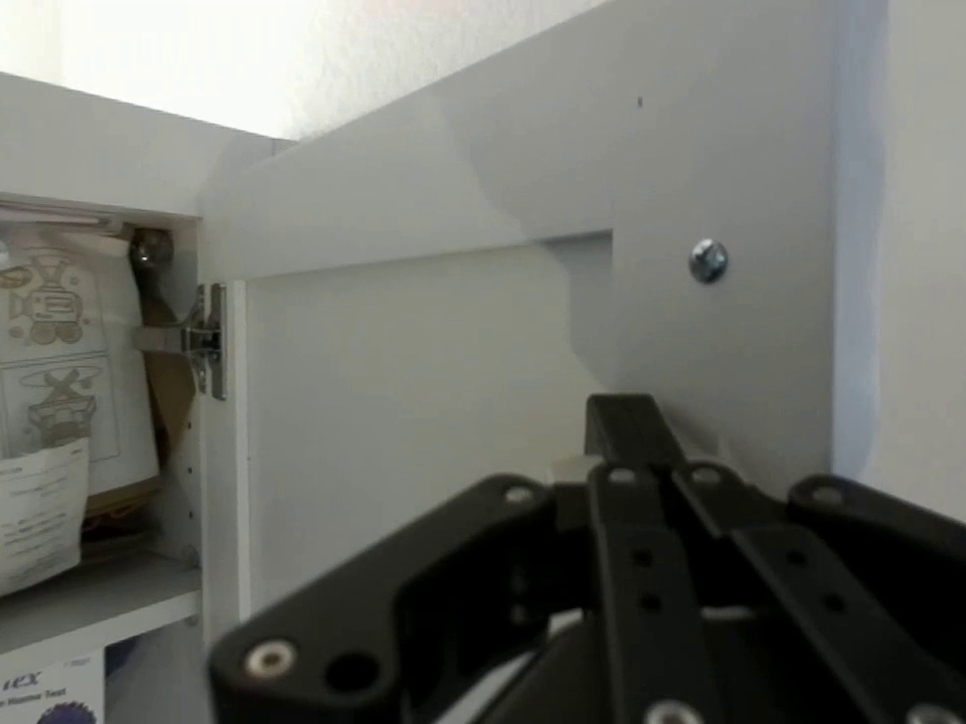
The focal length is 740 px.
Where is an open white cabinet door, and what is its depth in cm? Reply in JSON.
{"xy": [398, 373], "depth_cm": 28.4}
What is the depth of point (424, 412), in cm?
27.4
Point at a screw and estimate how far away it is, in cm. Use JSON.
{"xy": [709, 260], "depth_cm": 16.8}
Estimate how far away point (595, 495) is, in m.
0.121
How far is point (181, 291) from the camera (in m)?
0.452
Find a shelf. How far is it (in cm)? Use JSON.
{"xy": [138, 614], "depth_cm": 42.4}
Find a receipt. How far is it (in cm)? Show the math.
Position in the image: (38, 518)
Edge pixels: (32, 585), (40, 451)
Span in pixels = √((40 − 32)² + (585 − 451)²) = 134 px
Actual span ≈ 7.9 cm
Distance = focal length × actual span / span in pixels = 740 × 7.9 / 134 = 43.6 cm
